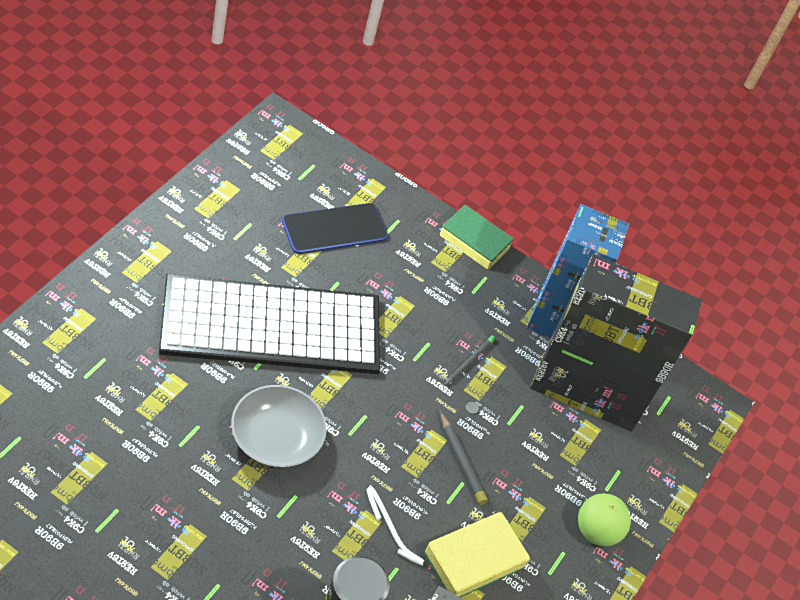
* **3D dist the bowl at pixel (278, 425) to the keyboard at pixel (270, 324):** 0.15m
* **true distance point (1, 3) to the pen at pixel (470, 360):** 1.89m
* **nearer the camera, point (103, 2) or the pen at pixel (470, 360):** The pen at pixel (470, 360)
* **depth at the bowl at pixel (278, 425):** 1.84m
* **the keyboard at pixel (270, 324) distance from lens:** 1.92m
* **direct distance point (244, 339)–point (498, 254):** 0.42m
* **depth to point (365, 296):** 1.98m
